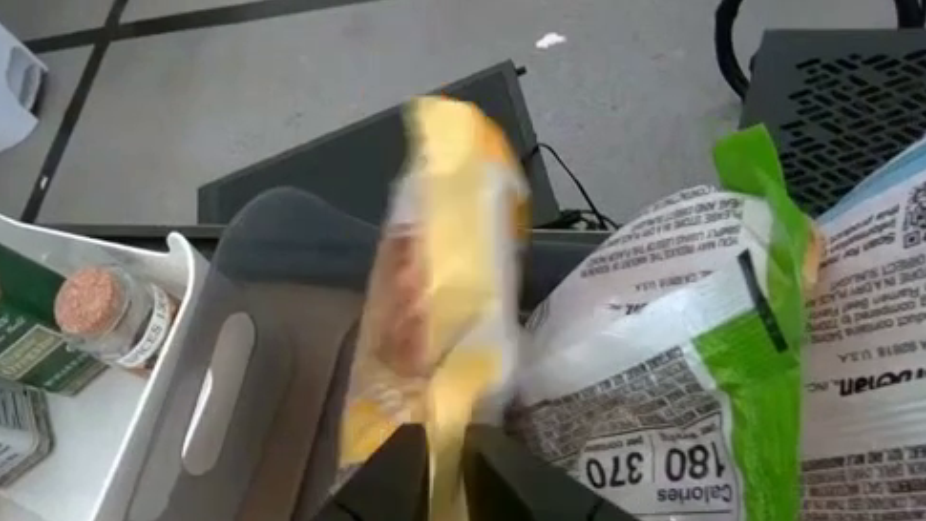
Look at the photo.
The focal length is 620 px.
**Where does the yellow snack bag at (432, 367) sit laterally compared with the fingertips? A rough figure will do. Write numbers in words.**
Left: two millimetres

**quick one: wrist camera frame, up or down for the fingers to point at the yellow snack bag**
Up

